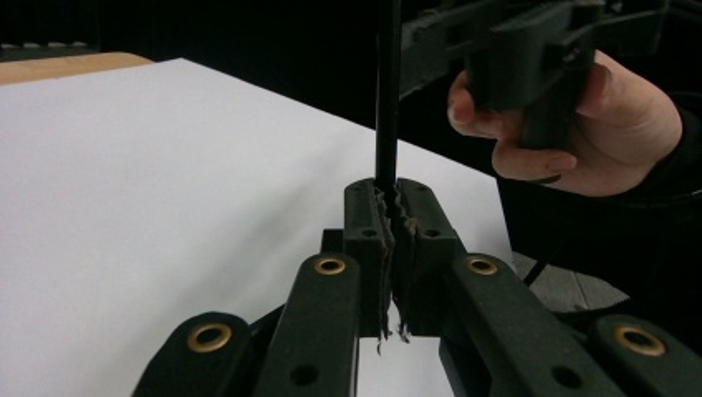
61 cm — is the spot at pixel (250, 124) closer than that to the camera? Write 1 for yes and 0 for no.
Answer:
1
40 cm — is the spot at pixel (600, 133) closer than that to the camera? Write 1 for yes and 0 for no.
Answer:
1
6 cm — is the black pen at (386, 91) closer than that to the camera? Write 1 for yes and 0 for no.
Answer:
0
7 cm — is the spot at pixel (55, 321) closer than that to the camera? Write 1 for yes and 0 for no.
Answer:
0
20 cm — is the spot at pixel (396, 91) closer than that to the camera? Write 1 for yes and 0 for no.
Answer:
1
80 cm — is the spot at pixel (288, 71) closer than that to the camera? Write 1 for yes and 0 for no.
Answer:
0
